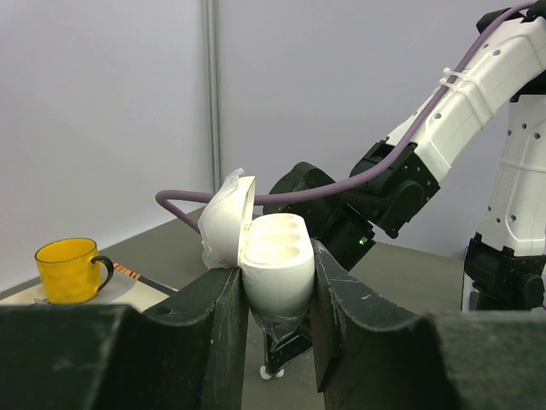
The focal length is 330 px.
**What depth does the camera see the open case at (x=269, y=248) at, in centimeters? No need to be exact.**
The camera is 11 centimeters from the open case at (x=269, y=248).

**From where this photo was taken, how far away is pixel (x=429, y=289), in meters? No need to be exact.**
The camera is 0.61 meters from pixel (x=429, y=289).

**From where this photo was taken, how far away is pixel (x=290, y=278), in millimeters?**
Close to 100 millimeters.

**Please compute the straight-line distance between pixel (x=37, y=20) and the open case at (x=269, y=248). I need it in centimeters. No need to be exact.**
That's roughly 71 centimeters.

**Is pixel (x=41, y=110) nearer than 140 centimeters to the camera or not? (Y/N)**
Y

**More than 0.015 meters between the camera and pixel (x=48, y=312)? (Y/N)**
Y

